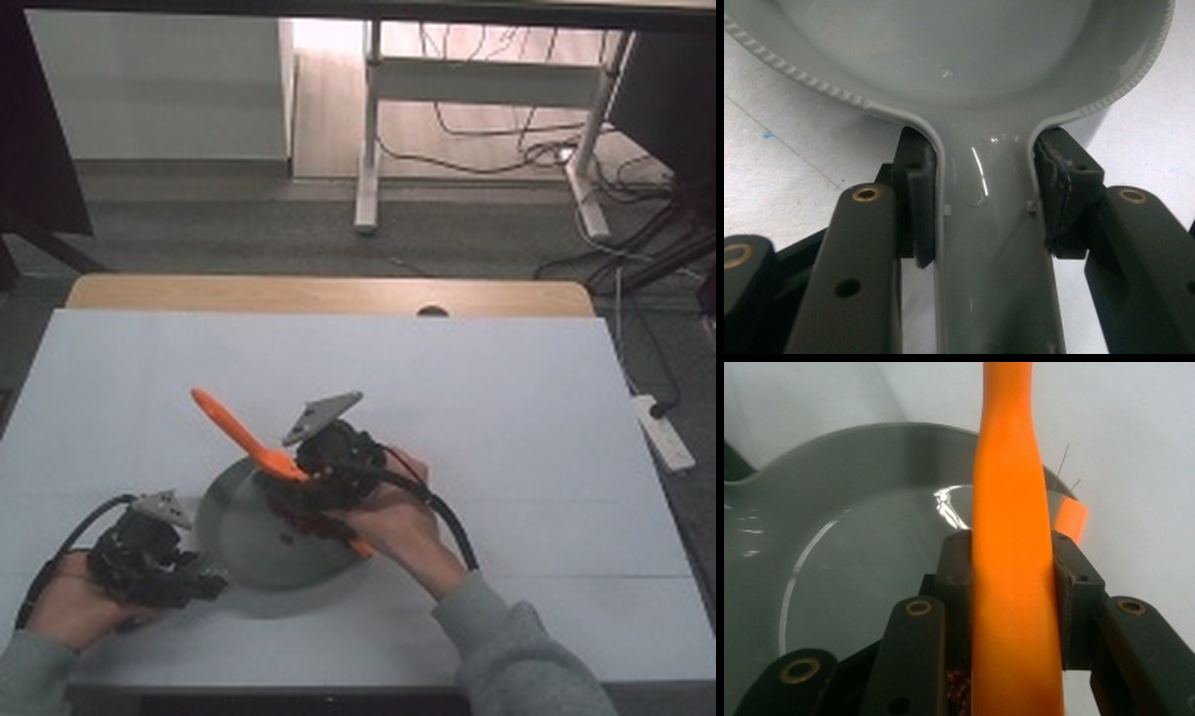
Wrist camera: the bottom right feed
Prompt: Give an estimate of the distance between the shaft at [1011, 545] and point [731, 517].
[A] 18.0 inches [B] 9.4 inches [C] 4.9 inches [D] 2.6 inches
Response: [C] 4.9 inches

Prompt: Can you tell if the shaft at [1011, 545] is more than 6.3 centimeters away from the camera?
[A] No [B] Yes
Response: [B] Yes

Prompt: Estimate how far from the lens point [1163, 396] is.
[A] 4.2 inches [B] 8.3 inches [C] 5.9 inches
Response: [B] 8.3 inches

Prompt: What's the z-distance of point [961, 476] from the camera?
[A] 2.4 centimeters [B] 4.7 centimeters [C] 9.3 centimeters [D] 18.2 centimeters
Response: [D] 18.2 centimeters

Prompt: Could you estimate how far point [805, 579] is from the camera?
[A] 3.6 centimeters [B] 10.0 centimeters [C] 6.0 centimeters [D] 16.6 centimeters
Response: [D] 16.6 centimeters

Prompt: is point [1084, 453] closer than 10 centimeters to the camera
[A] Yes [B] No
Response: [B] No

